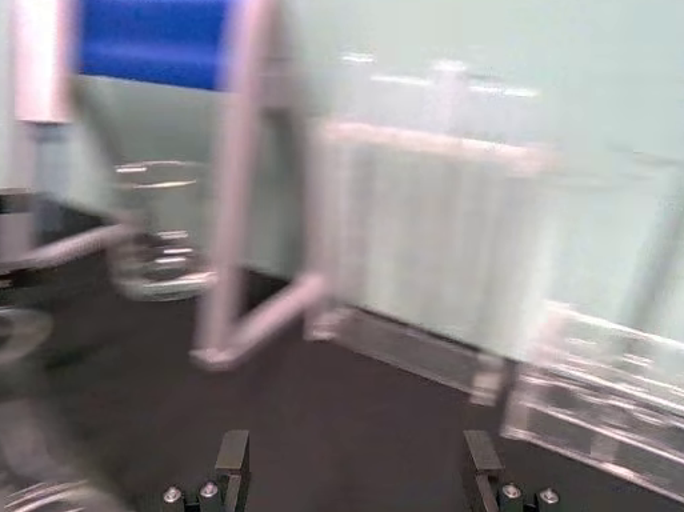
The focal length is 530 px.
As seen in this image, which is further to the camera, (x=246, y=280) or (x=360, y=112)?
(x=246, y=280)

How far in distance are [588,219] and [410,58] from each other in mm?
179

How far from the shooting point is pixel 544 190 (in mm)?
385

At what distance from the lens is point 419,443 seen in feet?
1.144

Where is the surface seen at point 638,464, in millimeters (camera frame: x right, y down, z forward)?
(192, 135, 335)

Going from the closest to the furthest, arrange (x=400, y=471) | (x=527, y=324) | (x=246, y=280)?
1. (x=400, y=471)
2. (x=527, y=324)
3. (x=246, y=280)

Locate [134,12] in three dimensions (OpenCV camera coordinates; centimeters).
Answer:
(-16.5, -19.3, 42.0)

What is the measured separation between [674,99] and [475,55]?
130mm

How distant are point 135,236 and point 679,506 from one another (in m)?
0.459

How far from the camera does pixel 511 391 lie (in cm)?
40.2

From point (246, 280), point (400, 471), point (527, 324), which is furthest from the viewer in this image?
point (246, 280)

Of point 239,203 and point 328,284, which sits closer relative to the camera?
point 239,203

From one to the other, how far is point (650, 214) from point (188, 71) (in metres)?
0.342

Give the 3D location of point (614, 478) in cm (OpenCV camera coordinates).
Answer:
(17.2, 14.1, 32.7)

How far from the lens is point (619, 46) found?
332mm

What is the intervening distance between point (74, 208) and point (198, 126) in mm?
285

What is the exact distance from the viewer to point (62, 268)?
1.839ft

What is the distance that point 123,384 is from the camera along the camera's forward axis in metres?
0.390

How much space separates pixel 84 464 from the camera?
0.318 meters

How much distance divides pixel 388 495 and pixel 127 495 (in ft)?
0.508

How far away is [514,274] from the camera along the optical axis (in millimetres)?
416

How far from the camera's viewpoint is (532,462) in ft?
1.106

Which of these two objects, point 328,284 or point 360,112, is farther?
point 328,284
